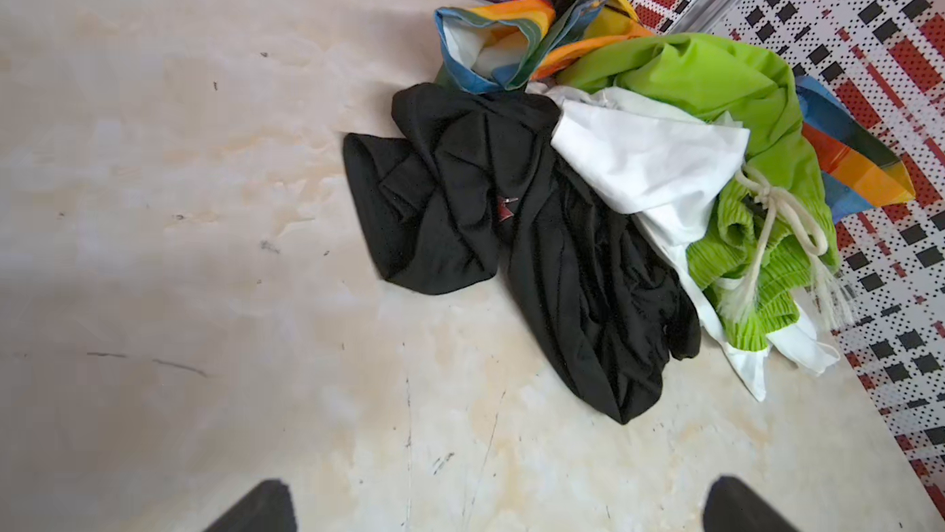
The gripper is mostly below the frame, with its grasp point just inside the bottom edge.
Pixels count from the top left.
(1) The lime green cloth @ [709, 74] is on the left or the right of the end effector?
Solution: right
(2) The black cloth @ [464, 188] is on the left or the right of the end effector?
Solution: left
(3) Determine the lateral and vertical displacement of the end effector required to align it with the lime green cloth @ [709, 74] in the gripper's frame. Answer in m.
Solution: 0.169 to the right, then 0.038 up
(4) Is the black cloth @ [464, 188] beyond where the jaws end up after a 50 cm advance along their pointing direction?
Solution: no
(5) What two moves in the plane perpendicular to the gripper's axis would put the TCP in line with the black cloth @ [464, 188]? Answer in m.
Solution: 0.020 to the left, then 0.024 down
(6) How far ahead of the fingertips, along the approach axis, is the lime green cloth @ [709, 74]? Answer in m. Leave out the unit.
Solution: 0.311
